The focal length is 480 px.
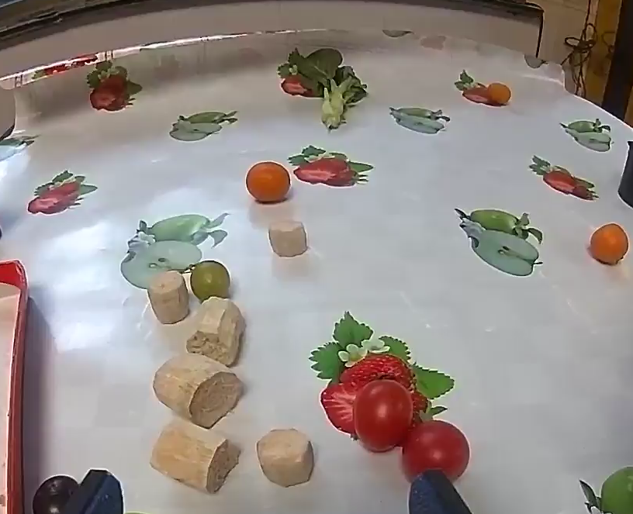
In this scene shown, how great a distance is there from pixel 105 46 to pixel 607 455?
146.8cm

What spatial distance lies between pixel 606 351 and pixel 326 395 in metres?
0.200

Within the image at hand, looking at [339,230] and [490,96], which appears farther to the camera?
[490,96]

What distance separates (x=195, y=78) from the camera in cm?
63.5

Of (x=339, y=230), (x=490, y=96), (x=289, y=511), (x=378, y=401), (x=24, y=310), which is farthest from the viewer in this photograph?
(x=490, y=96)

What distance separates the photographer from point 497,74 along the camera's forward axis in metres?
0.713

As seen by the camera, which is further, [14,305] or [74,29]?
[74,29]

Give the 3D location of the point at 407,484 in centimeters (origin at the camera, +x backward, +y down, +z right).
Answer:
(-20.9, 10.7, 4.6)

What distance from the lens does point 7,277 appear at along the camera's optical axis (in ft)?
0.970

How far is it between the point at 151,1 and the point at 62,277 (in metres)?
1.169

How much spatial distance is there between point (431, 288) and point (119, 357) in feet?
0.689

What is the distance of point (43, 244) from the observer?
14.43 inches

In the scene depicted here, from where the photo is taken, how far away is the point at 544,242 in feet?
1.251

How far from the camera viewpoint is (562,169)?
0.506m

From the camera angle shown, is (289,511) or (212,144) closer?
(289,511)

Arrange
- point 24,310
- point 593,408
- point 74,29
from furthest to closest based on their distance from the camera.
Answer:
point 74,29 > point 24,310 > point 593,408

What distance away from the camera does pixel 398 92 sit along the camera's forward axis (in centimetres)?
65.8

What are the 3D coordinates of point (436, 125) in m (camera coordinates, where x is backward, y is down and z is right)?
(-0.570, -0.168, 0.149)

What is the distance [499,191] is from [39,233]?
0.432m

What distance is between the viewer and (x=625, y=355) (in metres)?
0.281

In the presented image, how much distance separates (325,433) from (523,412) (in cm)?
11.5

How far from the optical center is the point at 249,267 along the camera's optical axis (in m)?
0.336

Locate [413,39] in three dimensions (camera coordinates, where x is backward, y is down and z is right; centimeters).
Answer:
(-66.4, -33.4, 15.1)
